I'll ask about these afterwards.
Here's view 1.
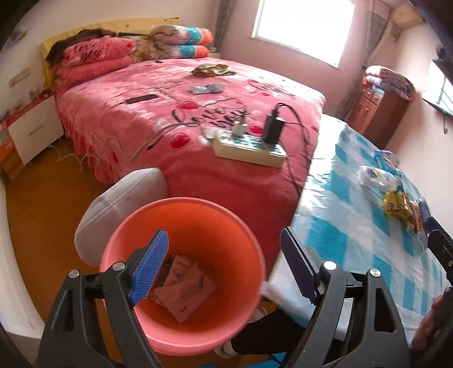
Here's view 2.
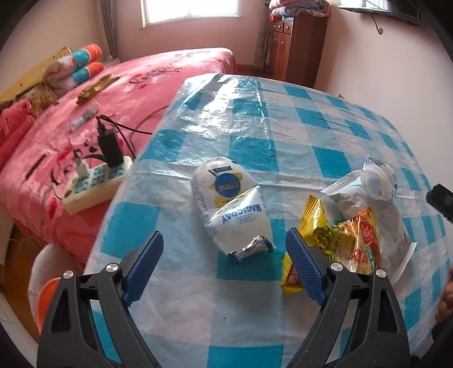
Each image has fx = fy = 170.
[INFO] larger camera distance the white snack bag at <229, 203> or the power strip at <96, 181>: the power strip
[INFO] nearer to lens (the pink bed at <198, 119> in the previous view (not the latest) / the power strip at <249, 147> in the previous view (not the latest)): the power strip
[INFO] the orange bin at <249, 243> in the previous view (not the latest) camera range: 234 millimetres
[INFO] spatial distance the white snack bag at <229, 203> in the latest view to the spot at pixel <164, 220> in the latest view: 59 millimetres
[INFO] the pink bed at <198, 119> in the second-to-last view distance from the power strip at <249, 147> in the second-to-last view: 226 millimetres
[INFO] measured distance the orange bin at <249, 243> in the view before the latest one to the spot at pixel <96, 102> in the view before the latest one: 811 millimetres
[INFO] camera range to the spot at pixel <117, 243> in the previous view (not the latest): 188 millimetres
